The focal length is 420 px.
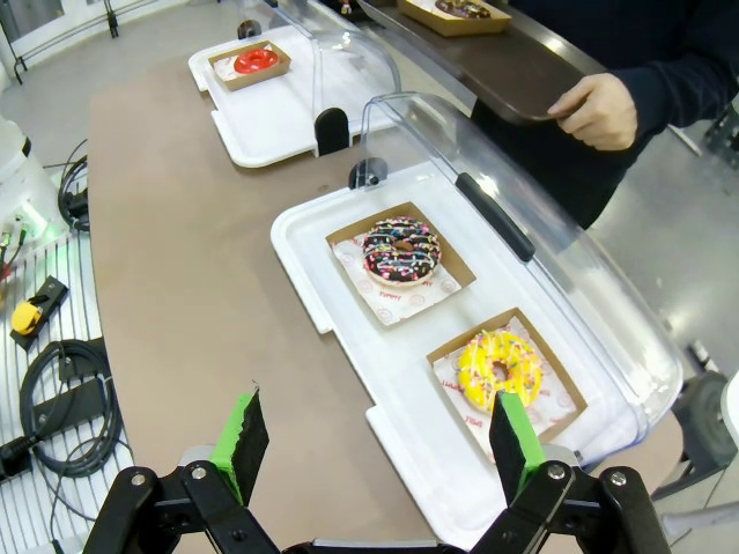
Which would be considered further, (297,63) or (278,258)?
(297,63)

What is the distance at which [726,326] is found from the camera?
5.054 ft

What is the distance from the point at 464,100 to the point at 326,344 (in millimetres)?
2135

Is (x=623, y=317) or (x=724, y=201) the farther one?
(x=724, y=201)

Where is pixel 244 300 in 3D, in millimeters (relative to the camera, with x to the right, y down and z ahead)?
(-152, 28, 494)

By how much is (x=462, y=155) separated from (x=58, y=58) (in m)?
4.126

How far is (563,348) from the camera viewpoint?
468 millimetres

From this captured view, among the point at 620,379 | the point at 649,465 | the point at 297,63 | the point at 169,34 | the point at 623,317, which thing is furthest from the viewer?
the point at 169,34

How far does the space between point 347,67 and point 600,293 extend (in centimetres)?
46.0

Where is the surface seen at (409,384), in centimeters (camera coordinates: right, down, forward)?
(4.3, 11.5, 43.5)

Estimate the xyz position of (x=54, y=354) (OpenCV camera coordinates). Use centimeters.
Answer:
(-53.9, 12.9, 56.5)

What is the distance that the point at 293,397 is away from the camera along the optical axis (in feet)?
1.417

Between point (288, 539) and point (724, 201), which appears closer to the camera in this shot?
point (288, 539)

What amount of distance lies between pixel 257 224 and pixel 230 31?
2.842 m

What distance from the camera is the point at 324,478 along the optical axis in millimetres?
387

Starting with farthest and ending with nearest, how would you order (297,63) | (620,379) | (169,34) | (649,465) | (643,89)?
(169,34)
(297,63)
(649,465)
(643,89)
(620,379)

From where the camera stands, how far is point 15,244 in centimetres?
64.6

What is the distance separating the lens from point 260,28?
32.11 inches

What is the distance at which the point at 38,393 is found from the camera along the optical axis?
1.747 ft

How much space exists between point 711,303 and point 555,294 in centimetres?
205.6

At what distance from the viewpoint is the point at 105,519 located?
74 millimetres

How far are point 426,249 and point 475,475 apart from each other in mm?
262

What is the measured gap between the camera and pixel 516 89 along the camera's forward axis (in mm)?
439
